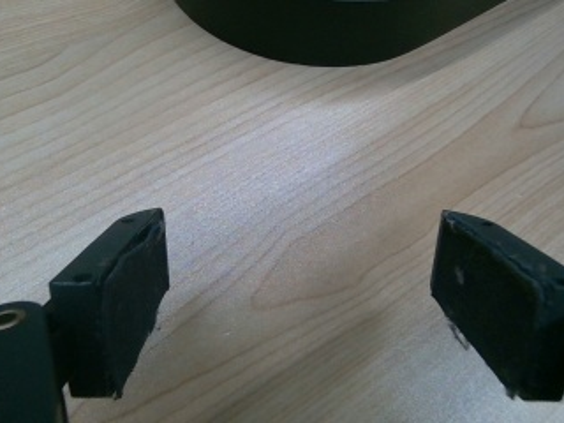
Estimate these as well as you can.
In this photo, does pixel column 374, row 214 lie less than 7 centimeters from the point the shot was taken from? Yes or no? no
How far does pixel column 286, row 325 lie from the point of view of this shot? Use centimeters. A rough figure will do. 11 centimeters
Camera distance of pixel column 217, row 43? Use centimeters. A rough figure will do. 16 centimeters
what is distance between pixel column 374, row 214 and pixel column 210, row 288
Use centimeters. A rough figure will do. 6 centimeters
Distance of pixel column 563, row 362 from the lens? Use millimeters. 68 millimeters
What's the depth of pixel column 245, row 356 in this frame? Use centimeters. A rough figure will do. 11 centimeters
